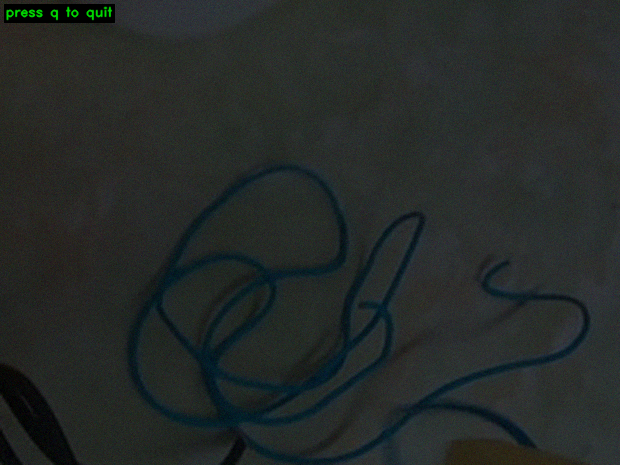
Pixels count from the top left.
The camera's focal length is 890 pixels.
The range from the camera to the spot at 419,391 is 26.6 cm.
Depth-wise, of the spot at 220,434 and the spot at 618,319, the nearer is the spot at 220,434.
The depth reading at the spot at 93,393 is 22.4 cm.
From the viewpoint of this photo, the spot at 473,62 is 33.1 cm away.
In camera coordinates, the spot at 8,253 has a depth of 22.8 cm.
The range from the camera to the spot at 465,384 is 27.3 cm.
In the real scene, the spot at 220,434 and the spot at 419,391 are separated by 6.2 cm, point to point.
